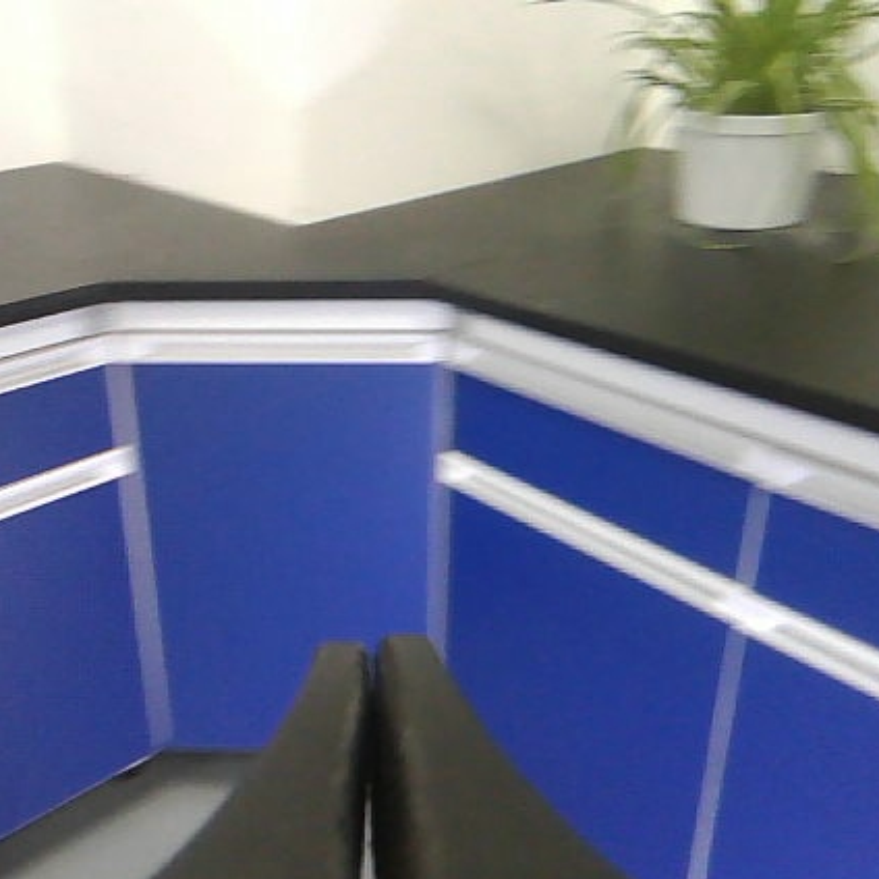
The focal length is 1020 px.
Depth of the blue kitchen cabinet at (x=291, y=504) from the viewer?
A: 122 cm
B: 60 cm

A

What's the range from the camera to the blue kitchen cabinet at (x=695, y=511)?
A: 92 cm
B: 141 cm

A

